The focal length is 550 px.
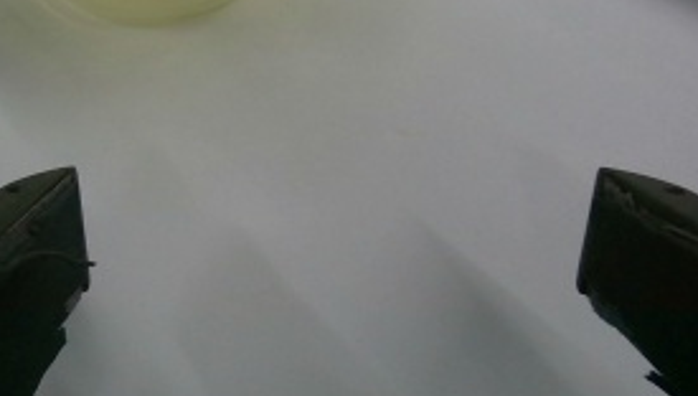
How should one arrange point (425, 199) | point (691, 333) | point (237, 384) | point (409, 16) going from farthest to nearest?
point (409, 16)
point (425, 199)
point (237, 384)
point (691, 333)

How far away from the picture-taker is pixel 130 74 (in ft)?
0.474

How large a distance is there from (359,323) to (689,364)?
0.062m

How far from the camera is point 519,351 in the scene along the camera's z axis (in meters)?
0.125

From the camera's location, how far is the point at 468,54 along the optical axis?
6.23 inches

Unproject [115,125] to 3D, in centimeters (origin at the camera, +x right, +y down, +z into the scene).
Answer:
(-6.1, -1.9, 13.8)

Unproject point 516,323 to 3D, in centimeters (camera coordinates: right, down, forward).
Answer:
(3.6, 2.7, 12.7)

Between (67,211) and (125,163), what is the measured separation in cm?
5.7

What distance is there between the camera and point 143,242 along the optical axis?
12.5 cm

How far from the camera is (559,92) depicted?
155 mm

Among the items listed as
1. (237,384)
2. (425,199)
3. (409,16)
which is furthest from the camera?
(409,16)

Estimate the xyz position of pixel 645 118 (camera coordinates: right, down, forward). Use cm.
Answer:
(7.8, -2.2, 15.4)

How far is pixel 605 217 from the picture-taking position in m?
0.089

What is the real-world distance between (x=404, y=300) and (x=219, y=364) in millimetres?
42

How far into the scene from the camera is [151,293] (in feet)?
0.396

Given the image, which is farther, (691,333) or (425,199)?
(425,199)

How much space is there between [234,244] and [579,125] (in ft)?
0.311

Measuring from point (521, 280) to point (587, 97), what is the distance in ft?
0.189

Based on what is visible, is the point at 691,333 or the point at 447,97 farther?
the point at 447,97

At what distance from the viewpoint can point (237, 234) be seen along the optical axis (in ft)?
0.422

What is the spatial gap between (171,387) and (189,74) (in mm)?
80

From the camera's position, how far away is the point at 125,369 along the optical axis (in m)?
0.114

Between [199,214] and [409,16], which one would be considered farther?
[409,16]
